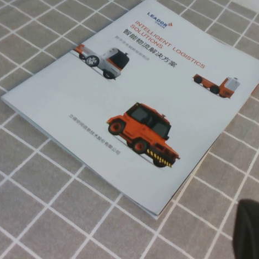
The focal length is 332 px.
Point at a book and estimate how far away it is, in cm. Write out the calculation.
Pixel: (144, 99)
Endpoints: (83, 42), (214, 142)
Size in the image = √((214 − 83)² + (142 − 42)²) = 165 px
Real size ≈ 21.6 cm
Depth = focal length × real size / size in the image = 332 × 21.6 / 165 = 43.5 cm
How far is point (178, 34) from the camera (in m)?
0.502
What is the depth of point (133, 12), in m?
0.509
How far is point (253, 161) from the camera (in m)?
0.390
